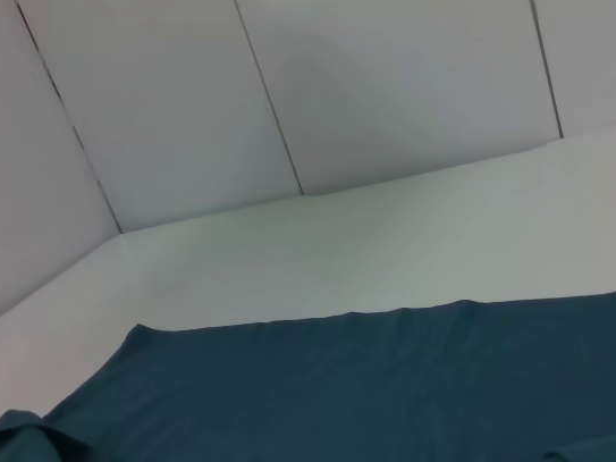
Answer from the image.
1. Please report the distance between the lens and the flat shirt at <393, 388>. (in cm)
50.4 cm
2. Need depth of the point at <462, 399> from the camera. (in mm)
465 mm
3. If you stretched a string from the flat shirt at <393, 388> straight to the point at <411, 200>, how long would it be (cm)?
41.7 cm
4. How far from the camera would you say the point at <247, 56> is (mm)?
1017 mm
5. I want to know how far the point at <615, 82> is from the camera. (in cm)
84.8 cm
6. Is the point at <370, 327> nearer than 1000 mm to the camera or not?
Yes
